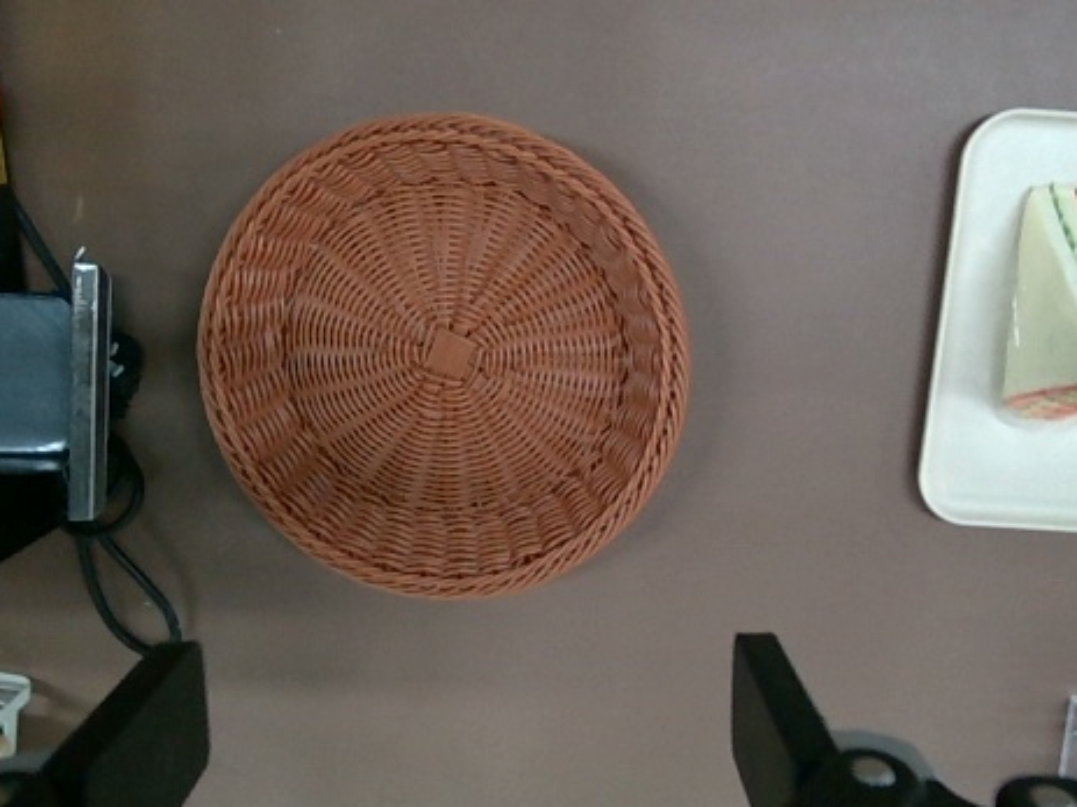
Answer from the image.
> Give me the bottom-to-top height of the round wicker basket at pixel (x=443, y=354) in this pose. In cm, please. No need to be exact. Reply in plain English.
I'd say 6 centimetres.
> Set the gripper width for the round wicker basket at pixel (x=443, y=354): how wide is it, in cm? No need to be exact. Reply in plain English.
Somewhere near 29 centimetres.
